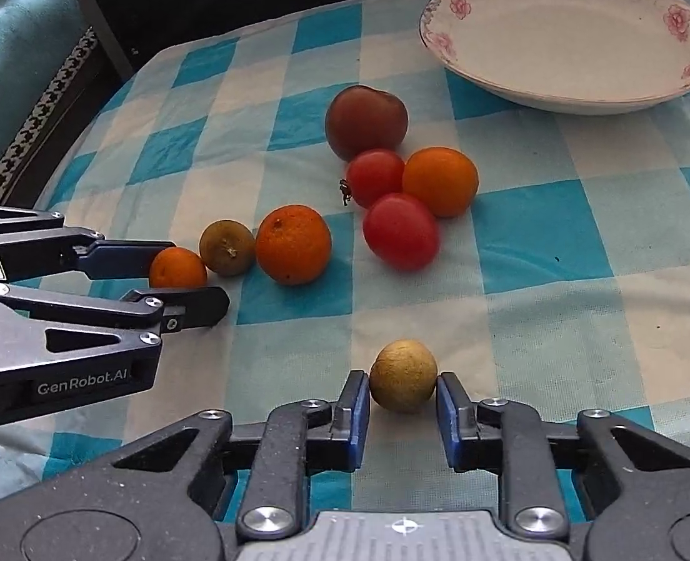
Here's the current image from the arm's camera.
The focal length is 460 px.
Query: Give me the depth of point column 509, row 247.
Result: ~0.189 m
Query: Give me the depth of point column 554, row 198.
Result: ~0.195 m
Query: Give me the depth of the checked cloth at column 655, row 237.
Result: ~0.168 m
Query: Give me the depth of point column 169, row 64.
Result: ~0.376 m
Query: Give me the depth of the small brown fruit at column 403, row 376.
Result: ~0.148 m
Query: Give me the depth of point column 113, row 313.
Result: ~0.149 m
